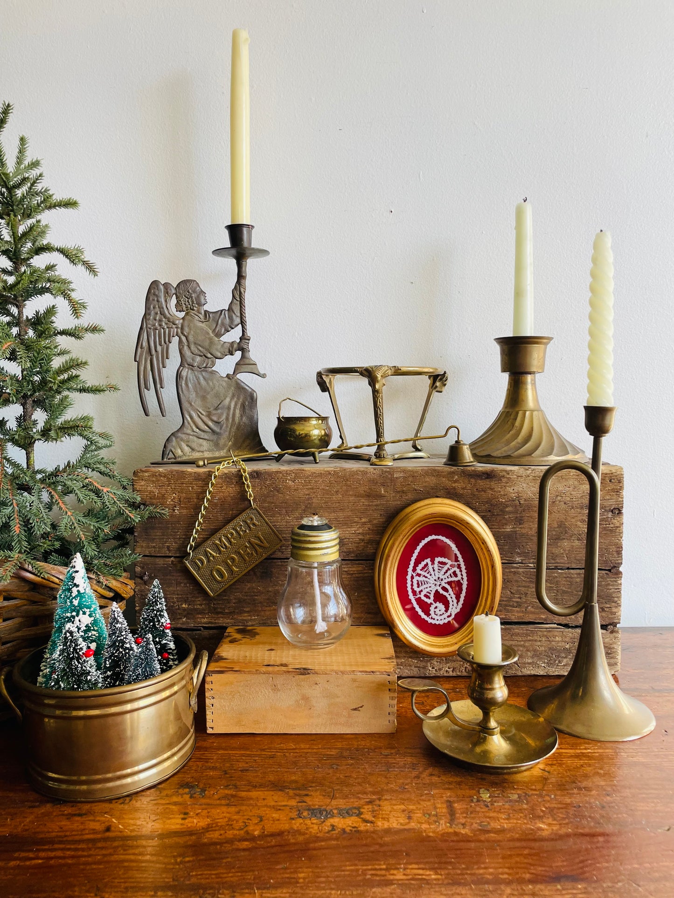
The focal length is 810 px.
the tall ivory taper candle at (240,128) width (cm): 1.9
the twisted ivory taper candle at (600,324) length estimate (cm): 14.0
bigger of the wood plank of crate at (364,533) and the slender brass candlestick at (588,666): wood plank of crate
the slender brass candlestick at (588,666) to the wood plank of crate at (364,533) dist (cm): 22.2
the wooden box with dovetail joints at (301,682) end-to-end length (cm): 15.3
